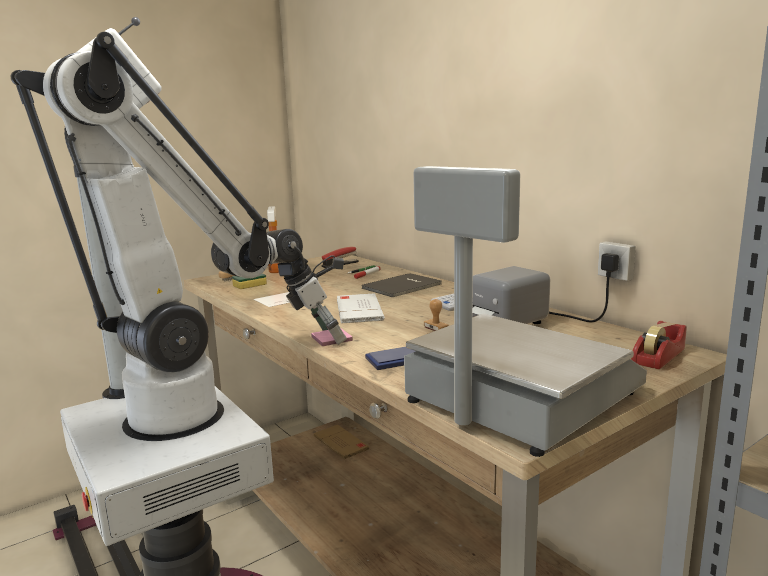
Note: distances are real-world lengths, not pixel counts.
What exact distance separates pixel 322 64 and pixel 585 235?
1313mm

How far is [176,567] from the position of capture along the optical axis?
3.907ft

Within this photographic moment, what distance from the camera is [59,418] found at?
7.454 ft

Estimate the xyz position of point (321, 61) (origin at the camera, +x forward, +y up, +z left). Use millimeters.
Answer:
(2299, 868, 240)

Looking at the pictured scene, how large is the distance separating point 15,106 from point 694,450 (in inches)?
88.21

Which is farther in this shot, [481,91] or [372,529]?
[372,529]

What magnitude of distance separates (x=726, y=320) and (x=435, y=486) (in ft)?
3.610

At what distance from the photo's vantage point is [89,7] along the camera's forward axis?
2076mm

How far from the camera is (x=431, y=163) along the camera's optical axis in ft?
6.225

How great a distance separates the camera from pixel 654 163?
4.304 ft

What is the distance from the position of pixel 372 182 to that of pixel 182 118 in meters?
0.807

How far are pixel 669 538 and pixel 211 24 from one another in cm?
228.3

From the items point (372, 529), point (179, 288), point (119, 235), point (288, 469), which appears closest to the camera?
point (119, 235)

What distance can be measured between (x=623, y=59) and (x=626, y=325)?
1.995 feet

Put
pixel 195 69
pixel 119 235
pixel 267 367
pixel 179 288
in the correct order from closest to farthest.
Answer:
pixel 119 235, pixel 179 288, pixel 195 69, pixel 267 367

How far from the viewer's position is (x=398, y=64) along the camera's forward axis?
194.0 centimetres

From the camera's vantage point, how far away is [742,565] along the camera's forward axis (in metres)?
1.314

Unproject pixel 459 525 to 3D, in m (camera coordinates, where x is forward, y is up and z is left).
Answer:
(1.801, -0.713, -0.227)

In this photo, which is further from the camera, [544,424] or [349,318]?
[349,318]

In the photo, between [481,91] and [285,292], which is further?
[285,292]

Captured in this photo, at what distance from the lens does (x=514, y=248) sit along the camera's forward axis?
1.681 m

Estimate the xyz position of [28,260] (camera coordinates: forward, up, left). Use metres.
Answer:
(2.111, 0.097, 1.251)

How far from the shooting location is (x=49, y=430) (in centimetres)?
225.9
